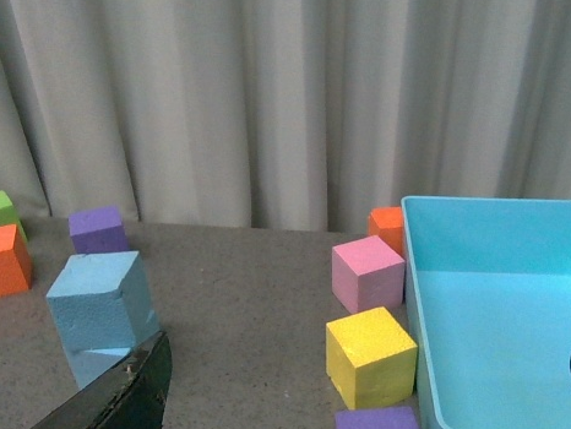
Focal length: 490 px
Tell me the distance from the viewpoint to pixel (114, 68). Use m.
0.653m

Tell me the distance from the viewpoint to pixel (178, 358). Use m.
0.487m

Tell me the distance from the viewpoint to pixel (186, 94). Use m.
0.629m

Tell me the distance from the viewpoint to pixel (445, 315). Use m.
0.522m

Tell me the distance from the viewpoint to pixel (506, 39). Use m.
0.558m

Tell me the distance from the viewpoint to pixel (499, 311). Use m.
0.522m

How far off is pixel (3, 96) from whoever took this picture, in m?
0.681m

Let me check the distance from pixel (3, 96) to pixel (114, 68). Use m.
0.161m

